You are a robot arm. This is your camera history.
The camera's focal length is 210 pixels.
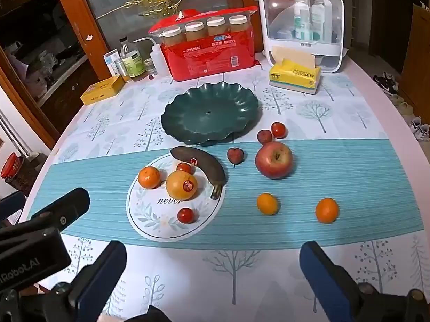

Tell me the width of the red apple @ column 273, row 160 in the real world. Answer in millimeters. Around 67 millimetres across.
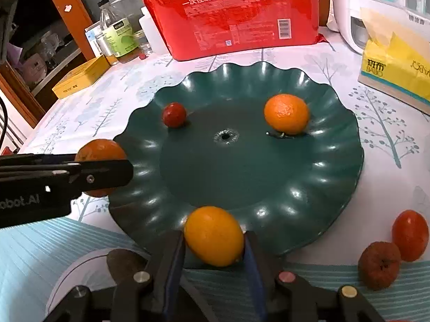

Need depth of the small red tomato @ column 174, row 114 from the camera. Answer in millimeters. Roughly 217 millimetres from the viewpoint.
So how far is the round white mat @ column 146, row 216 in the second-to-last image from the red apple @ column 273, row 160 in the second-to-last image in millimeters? I get 250 millimetres.
